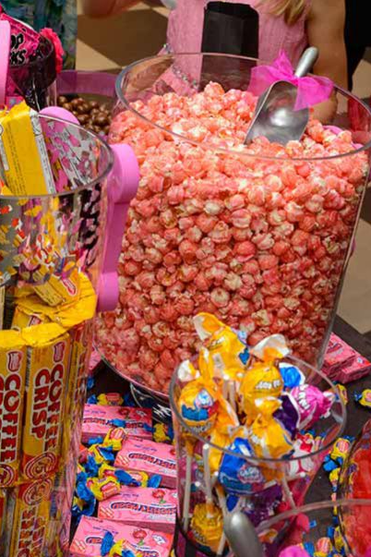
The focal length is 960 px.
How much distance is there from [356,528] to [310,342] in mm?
485

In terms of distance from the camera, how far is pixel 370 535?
0.72m

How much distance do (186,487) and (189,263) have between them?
415 mm

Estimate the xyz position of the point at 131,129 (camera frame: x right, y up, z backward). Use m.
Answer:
(-0.07, 0.18, -1.17)

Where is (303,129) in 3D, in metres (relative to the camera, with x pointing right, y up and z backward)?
(0.15, 0.19, -1.24)

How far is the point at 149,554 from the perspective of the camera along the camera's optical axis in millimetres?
981

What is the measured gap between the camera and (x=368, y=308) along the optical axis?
2.89 m

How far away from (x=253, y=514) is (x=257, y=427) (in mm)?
77

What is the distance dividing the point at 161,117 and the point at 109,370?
0.34m

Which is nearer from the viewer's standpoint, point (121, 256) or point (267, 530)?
point (267, 530)

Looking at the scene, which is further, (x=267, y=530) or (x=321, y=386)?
(x=321, y=386)

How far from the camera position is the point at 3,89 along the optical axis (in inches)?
40.3

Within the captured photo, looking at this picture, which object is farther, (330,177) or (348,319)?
(348,319)

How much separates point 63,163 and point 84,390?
0.68 feet

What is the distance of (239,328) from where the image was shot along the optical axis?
1.12 metres

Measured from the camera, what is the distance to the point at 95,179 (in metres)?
0.80

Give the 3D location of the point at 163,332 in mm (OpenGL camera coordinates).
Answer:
(-25, -65, -1140)

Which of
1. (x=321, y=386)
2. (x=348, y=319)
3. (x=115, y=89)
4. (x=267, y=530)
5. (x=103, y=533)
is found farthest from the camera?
(x=348, y=319)

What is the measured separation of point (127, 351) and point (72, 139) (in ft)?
1.19

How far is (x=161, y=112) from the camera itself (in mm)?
1245

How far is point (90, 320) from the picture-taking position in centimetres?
83

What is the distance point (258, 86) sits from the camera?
1.33 meters

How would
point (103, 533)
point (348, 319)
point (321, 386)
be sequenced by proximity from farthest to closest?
point (348, 319), point (103, 533), point (321, 386)
